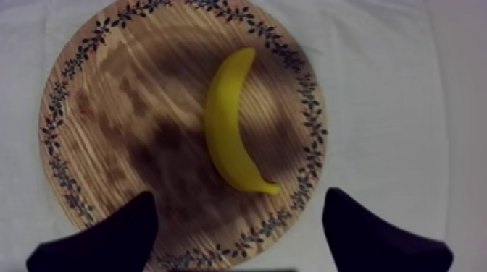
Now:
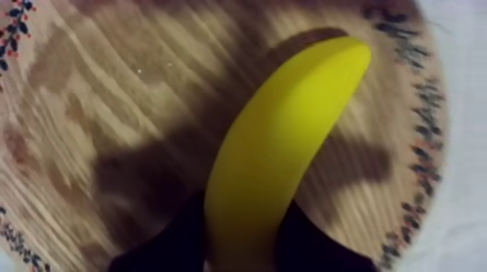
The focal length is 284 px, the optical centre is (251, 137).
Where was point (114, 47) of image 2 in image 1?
[151, 57]
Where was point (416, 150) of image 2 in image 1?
[304, 114]
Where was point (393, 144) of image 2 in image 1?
[289, 109]
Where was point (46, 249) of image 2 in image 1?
[83, 173]
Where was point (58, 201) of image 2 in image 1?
[101, 138]
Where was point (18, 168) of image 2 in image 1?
[80, 116]
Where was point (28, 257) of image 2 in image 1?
[66, 182]
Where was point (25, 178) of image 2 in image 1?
[82, 123]
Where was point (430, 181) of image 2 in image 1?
[318, 133]
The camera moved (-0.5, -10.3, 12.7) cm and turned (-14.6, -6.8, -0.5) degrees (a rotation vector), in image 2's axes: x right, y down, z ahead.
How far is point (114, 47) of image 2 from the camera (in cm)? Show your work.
In image 1: (151, 57)
Lens distortion: too large to triangulate
Depth by eye: about 11.5 cm
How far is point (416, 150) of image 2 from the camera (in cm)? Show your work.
In image 1: (304, 114)
Lens distortion: too large to triangulate
Depth by eye: about 14.2 cm
